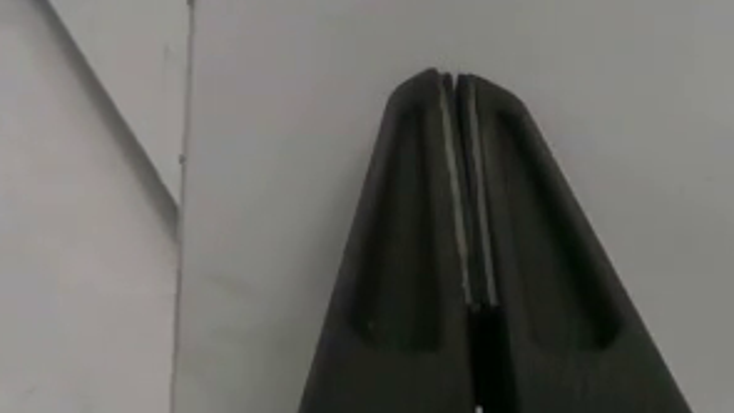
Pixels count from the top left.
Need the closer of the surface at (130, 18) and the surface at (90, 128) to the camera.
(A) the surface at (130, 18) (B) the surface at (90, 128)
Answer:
A
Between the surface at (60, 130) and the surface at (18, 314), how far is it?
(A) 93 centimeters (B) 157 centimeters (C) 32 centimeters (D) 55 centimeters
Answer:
D
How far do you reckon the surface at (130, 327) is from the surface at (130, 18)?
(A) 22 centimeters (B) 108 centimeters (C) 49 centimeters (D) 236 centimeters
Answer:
C
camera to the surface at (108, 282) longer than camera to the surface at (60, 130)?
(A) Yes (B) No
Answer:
B
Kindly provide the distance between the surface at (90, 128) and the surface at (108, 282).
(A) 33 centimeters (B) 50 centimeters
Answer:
B
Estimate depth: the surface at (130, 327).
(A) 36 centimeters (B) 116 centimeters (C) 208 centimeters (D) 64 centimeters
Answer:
B
